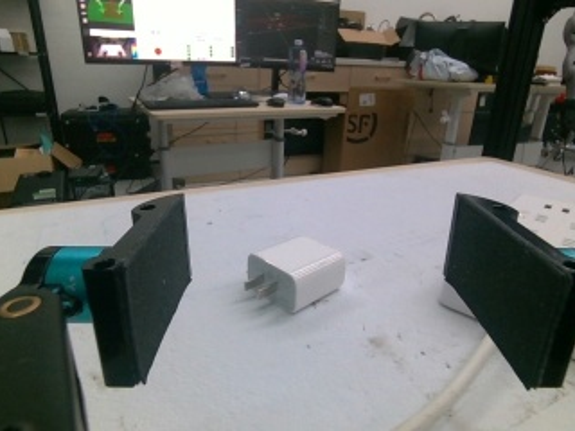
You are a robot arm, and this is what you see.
- how far away is the spot at pixel (566, 345) from the camera in this shot
- 6.8 centimeters.
- Tell me which of the spot at pixel (390, 18) and the spot at pixel (396, 70) sits nearer to the lens.
- The spot at pixel (396, 70).
- how much farther is the spot at pixel (112, 103) compared to the spot at pixel (371, 245)
- 240.5 centimeters.
